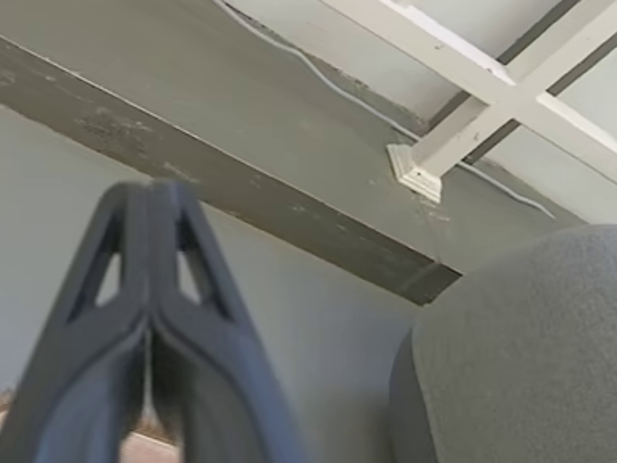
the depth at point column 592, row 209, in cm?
I'd estimate 136.1 centimetres.
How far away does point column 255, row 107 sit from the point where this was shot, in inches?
Maybe 35.8 inches.
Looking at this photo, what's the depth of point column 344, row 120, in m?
Close to 1.043 metres.
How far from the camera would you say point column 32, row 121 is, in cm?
I'd estimate 73.7 centimetres.
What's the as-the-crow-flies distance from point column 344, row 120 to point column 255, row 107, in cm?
Best guess: 17.0 centimetres.
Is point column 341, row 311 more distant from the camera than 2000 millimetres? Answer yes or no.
no
